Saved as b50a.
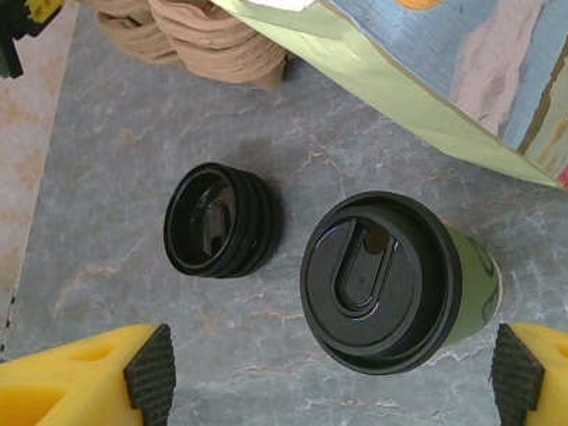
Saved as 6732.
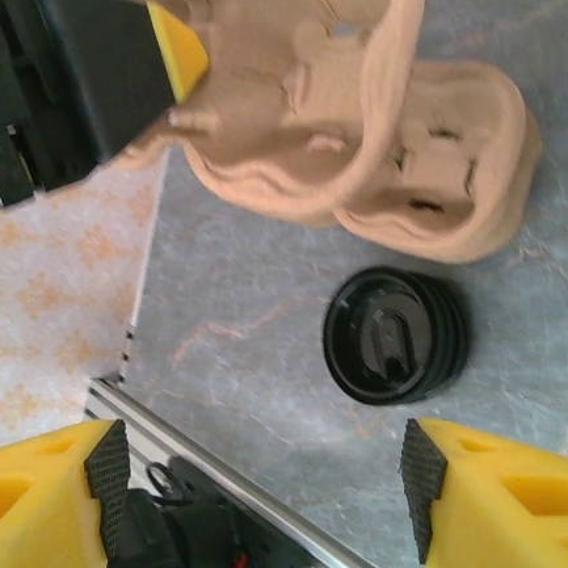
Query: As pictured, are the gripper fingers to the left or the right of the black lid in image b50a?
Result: Left.
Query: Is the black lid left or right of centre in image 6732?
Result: Right.
